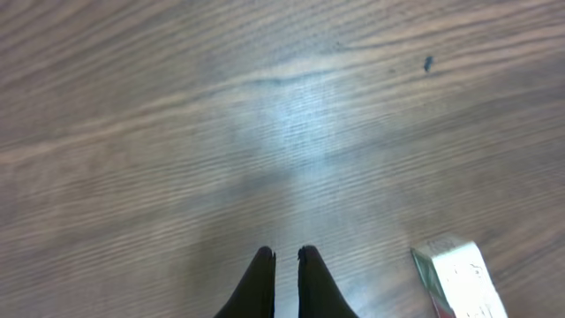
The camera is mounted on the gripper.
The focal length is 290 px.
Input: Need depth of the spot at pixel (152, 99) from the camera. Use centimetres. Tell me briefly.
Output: Roughly 20.5 cm from the viewpoint.
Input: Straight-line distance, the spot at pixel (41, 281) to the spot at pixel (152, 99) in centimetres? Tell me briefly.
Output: Best guess: 14.7 cm.
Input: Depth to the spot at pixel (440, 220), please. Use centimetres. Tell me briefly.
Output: Roughly 20.8 cm from the viewpoint.
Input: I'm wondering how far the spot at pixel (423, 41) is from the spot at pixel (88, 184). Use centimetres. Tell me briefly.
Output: Best guess: 26.5 cm.
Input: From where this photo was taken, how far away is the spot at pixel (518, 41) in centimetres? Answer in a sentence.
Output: Its depth is about 21.7 cm.
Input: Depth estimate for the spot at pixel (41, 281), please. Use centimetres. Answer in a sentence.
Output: I'd say 19.7 cm.
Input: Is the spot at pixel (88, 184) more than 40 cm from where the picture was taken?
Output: nope
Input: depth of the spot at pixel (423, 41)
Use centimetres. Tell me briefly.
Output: Around 21.4 cm.
